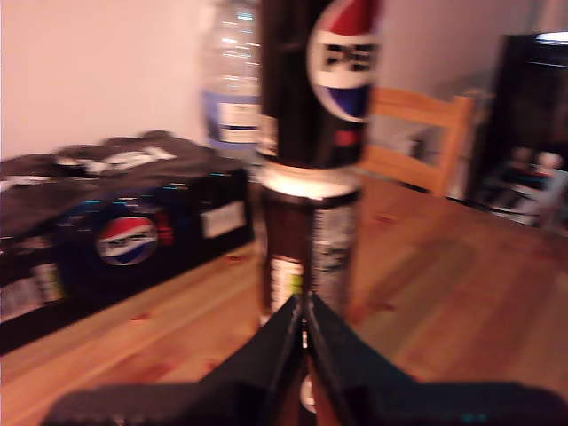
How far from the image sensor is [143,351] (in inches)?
15.92

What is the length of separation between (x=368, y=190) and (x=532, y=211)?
1039mm

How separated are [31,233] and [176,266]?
0.555 feet

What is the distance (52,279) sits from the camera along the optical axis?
40.8cm

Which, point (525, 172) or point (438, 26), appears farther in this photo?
point (525, 172)

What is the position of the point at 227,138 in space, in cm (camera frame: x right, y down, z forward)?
(-11.6, -14.9, 74.7)

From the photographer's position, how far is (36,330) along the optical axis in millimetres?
411

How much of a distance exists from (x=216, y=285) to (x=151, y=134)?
316 mm

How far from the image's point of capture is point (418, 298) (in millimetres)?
489

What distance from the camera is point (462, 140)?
80.8 cm

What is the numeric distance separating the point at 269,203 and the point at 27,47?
532 mm

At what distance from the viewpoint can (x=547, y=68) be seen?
2479 millimetres

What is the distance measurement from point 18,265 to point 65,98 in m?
0.34

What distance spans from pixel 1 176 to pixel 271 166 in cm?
43.5

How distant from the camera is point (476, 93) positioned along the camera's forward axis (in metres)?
1.63

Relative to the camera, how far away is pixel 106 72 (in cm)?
64.5

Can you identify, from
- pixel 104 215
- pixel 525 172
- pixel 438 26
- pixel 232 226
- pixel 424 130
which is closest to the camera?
pixel 104 215

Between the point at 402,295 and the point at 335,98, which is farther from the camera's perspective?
the point at 402,295

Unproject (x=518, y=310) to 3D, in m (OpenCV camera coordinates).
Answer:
(0.270, 0.109, 0.476)

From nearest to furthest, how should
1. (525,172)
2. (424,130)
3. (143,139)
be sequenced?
1. (143,139)
2. (424,130)
3. (525,172)

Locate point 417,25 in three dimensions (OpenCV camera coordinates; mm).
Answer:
(408, -617, 1293)

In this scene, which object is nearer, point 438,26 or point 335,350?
point 335,350

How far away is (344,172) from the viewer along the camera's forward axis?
0.22 metres
